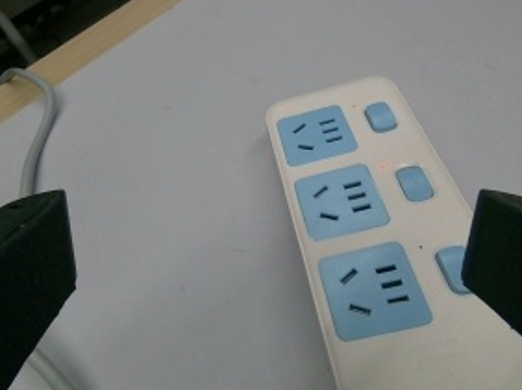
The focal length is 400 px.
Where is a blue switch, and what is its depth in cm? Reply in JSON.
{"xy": [413, 183], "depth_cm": 17.4}
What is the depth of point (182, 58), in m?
0.32
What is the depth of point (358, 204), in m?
0.17
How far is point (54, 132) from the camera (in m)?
0.30
